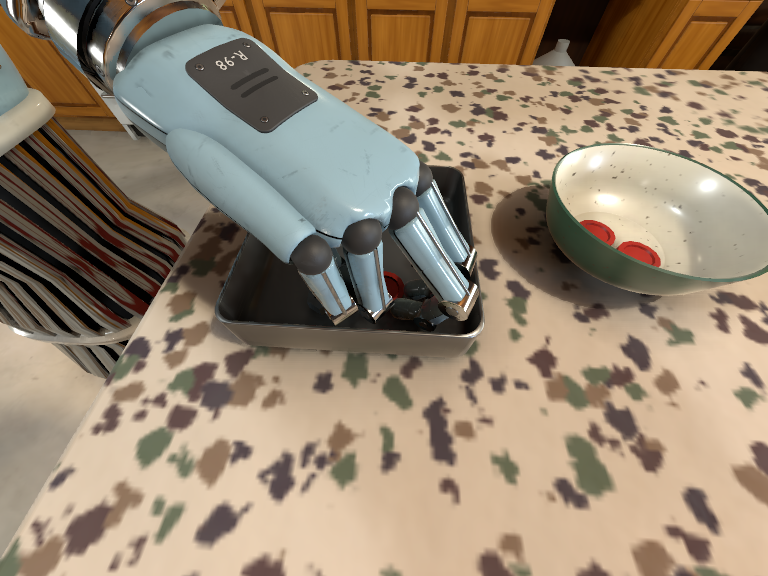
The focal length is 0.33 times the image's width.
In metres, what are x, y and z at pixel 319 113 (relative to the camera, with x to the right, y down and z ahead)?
(-0.027, -0.074, 0.119)

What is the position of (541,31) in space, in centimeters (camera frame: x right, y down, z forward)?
(72.1, -117.4, 129.6)

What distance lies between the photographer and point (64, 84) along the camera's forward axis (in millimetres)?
1616

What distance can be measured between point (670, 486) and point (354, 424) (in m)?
0.184

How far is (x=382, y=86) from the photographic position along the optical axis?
0.436m

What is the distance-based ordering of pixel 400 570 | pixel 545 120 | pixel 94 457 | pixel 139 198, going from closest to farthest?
1. pixel 400 570
2. pixel 94 457
3. pixel 545 120
4. pixel 139 198

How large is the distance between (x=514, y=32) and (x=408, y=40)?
48.7cm

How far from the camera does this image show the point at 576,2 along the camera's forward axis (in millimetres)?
1645

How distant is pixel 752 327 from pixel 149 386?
17.30 inches

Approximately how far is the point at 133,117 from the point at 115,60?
0.061 ft

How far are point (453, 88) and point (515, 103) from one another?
95 millimetres

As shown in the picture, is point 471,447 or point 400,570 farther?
point 471,447

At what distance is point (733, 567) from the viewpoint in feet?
0.468

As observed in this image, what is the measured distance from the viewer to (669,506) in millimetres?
156

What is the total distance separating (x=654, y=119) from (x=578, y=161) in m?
0.258

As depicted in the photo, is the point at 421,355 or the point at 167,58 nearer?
the point at 167,58

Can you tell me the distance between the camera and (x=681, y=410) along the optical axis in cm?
18.3

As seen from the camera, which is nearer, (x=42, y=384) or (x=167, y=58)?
(x=167, y=58)

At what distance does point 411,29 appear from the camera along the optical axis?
1.320 m

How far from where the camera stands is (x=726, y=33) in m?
1.262

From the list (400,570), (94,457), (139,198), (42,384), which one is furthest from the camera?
(139,198)

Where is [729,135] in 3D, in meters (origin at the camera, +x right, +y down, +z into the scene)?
(0.441, -0.195, 0.362)

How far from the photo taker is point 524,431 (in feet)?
0.577
